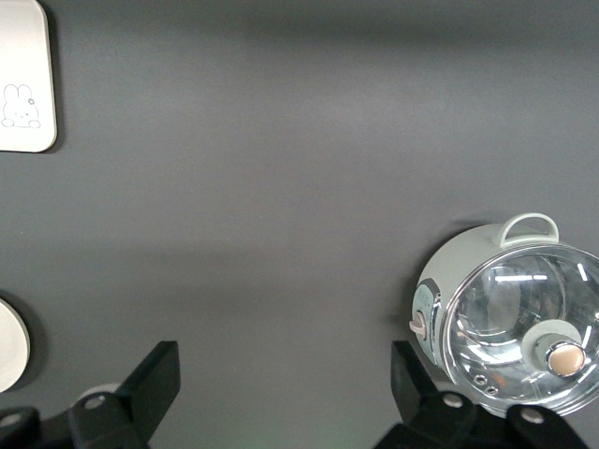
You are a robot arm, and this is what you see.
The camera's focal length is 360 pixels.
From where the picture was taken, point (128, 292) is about 60.1 cm away.
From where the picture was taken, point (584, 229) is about 56.0 cm away.
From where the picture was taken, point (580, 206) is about 55.4 cm away.
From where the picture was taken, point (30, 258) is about 59.4 cm away.
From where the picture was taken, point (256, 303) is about 59.9 cm away.
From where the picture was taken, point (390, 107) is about 53.3 cm away.
